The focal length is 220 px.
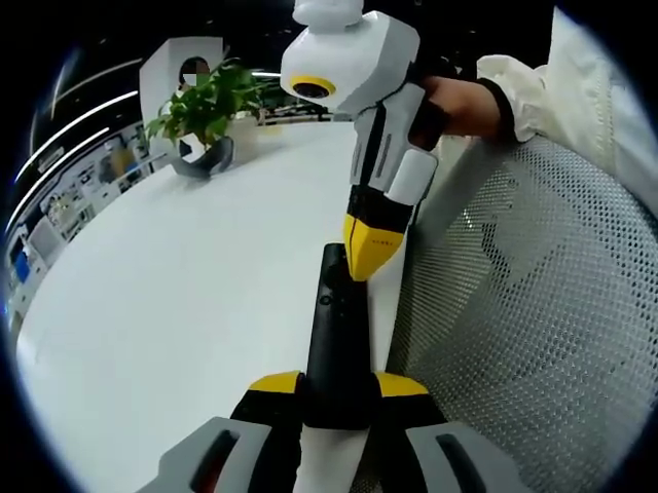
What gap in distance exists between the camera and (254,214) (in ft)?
0.934

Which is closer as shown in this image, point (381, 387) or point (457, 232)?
point (381, 387)

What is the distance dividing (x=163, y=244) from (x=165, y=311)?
0.139 meters

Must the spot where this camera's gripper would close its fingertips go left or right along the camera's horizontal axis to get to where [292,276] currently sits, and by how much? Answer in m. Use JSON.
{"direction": "left", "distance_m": 0.041}

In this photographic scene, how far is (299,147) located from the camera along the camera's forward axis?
58.8cm

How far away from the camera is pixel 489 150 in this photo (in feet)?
0.465

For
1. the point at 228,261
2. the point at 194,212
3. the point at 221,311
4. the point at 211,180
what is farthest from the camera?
the point at 211,180

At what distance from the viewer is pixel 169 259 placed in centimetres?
21.7

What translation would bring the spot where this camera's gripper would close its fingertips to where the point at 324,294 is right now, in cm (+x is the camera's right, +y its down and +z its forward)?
(-0.9, -2.7, 3.6)

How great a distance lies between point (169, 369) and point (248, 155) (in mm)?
586

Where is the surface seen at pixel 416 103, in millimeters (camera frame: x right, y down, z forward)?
(38, -78, 80)

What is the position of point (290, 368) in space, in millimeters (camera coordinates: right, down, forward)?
(-34, 71, 133)

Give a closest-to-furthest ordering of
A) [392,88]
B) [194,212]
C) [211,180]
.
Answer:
[392,88] < [194,212] < [211,180]

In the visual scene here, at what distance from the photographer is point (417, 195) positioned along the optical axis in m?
0.103

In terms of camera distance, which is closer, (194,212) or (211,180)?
(194,212)

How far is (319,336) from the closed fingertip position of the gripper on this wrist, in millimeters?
13

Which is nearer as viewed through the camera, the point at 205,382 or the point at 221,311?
the point at 205,382

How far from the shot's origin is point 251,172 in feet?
1.417

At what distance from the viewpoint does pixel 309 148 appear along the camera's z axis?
1.854 feet

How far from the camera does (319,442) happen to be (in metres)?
0.094

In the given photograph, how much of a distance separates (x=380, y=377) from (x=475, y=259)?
0.351 feet

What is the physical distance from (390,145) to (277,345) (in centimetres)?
14.7

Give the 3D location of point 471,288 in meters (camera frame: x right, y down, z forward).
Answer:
(0.092, 0.017, 0.132)

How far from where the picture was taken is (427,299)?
16.5 cm

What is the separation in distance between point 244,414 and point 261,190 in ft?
1.151

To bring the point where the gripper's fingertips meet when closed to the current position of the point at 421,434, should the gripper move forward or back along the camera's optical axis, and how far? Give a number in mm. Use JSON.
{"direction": "back", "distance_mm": 74}

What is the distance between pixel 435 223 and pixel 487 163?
0.081m
